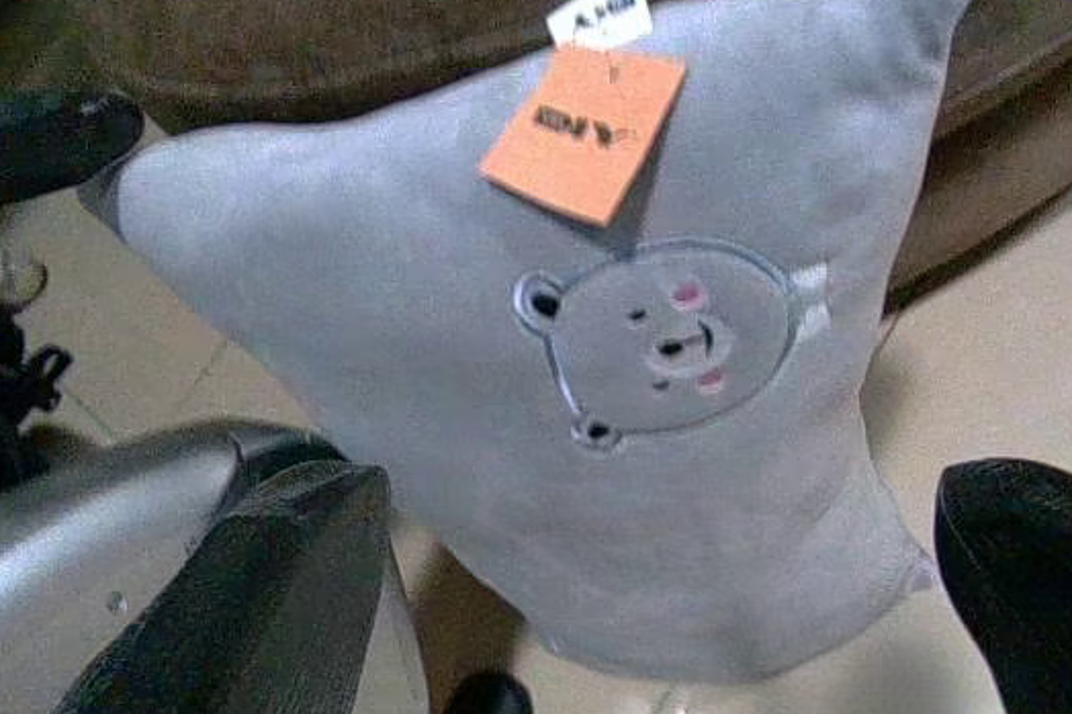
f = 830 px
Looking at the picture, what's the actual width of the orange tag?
About 0.035 metres across.

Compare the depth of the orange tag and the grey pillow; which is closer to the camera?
That's the orange tag.

